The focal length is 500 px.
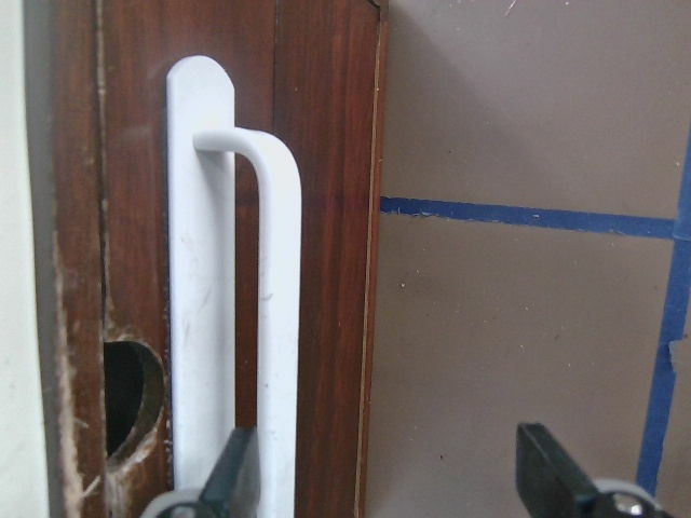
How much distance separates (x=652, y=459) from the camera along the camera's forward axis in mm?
256

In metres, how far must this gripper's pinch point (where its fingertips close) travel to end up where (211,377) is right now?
0.06

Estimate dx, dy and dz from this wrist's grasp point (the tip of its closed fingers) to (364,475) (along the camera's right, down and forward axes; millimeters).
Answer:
(-1, 83, 168)

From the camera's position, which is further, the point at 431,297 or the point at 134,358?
the point at 431,297

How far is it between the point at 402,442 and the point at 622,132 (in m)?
0.22

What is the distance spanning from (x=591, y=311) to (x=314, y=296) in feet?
0.47

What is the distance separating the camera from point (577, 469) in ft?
0.39

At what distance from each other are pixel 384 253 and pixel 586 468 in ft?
0.54

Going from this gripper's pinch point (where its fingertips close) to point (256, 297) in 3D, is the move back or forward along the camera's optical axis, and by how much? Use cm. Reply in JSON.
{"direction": "forward", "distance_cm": 3.3}

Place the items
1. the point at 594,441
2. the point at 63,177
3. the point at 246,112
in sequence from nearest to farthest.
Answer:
the point at 63,177 → the point at 246,112 → the point at 594,441

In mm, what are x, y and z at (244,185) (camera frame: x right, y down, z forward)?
(-37, -27, 182)

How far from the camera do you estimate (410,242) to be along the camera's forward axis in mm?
301

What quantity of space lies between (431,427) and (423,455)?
0.79 inches

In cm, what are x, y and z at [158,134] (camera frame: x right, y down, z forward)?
(-5.5, -3.7, 14.5)

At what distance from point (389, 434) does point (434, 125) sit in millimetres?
193

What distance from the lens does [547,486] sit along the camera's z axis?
124mm

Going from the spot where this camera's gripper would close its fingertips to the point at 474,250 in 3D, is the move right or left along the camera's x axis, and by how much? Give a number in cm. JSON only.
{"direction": "right", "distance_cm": 6.0}

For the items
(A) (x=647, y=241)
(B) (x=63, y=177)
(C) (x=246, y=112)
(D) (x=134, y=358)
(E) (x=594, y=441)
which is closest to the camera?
(B) (x=63, y=177)

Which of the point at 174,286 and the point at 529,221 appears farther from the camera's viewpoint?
the point at 529,221

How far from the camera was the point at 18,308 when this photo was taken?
0.12 meters

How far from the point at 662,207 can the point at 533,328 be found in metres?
0.09

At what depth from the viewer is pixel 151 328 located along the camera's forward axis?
150 millimetres

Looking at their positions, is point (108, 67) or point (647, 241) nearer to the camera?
point (108, 67)

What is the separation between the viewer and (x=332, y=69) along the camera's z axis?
23.7cm

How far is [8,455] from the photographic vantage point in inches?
4.83

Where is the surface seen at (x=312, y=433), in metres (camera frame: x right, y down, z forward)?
(-0.018, 0.089, 0.258)

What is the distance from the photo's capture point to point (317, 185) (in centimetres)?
23.5
